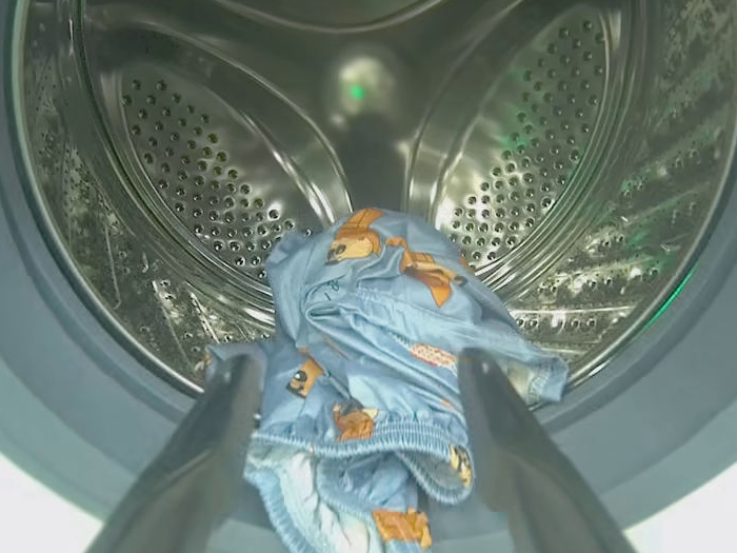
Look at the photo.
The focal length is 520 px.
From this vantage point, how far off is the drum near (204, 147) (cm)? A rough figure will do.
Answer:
50 cm.
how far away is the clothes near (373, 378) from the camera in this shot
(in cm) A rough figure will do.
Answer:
23 cm.
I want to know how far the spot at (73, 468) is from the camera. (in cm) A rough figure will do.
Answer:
19 cm.
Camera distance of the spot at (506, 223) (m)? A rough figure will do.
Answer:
0.55 m.
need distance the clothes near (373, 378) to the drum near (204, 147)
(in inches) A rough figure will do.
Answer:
14 in.
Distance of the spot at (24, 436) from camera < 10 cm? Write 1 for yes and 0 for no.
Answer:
0
